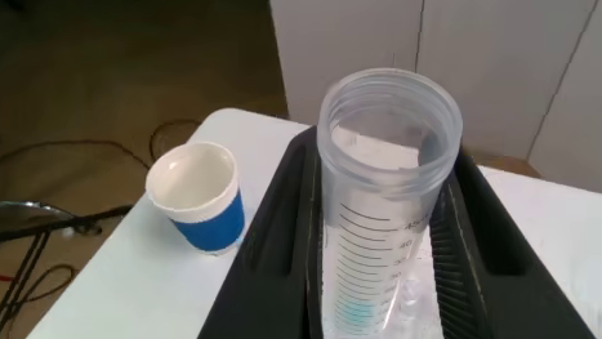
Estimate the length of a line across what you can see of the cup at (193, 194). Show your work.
Actual span ~ 10.0 cm
Edges: (186, 145), (203, 250)
Span in pixels = sqrt((203 - 186)**2 + (250 - 145)**2) = 106 px
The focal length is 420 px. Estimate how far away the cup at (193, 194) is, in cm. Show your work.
Distance from the camera = focal length * actual span / span in pixels = 420 * 10.0 / 106 = 39.6 cm
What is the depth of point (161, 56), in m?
2.02
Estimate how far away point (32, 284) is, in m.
1.23
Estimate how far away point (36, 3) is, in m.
2.41
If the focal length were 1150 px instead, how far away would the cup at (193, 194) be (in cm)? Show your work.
Distance from the camera = focal length * actual span / span in pixels = 1150 * 10.0 / 106 = 108.5 cm
